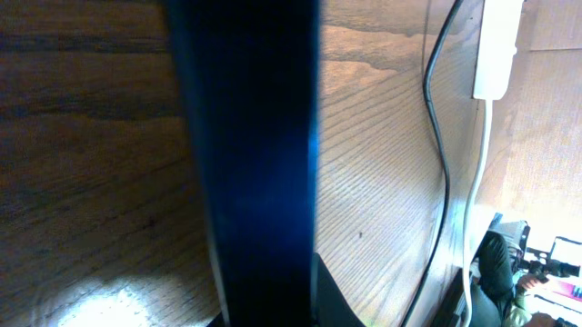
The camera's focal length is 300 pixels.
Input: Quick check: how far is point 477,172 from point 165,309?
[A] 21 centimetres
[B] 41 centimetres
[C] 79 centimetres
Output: [B]
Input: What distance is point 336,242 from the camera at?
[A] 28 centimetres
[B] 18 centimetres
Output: [B]
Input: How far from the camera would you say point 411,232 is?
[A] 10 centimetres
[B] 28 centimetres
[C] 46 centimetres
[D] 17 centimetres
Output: [B]
